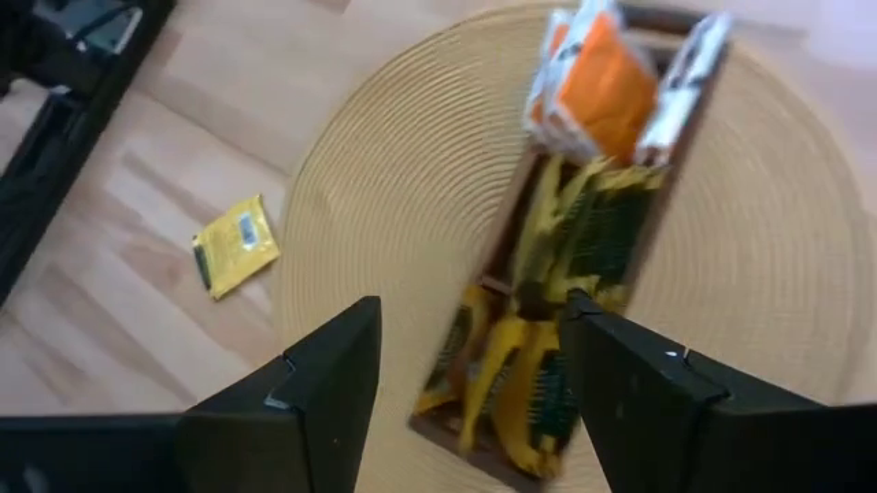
Tool tip moves 17in along its heading. Still short of the yellow sachet seen at [236, 248] afterwards? Return a boolean.
Answer:
False
Please report the left/right offset of the yellow sachet seen at [236, 248] from the gripper. I need it in inches. Answer in a sentence.
Answer:
The left/right displacement of the yellow sachet seen at [236, 248] relative to the tool tip is 6.6in to the left.
